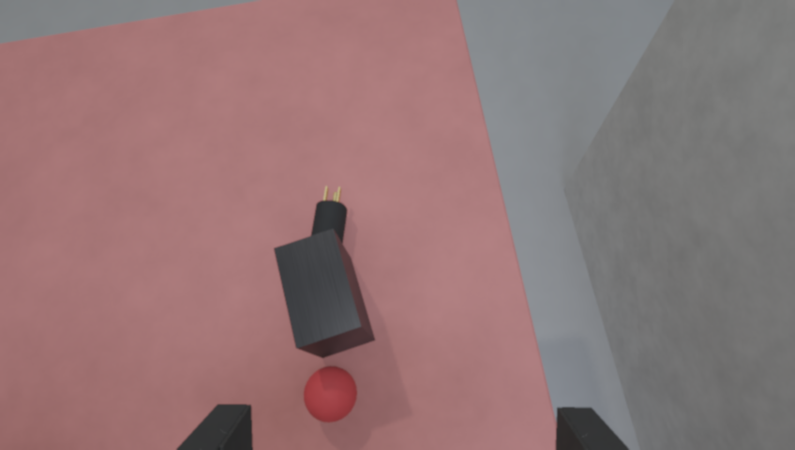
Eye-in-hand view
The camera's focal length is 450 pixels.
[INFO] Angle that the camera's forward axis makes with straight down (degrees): 22°
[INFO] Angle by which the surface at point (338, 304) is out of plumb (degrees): 90°
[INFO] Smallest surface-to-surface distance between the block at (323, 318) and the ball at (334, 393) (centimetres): 1 cm
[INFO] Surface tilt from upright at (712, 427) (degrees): 0°
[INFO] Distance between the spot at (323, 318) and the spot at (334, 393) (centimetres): 6 cm
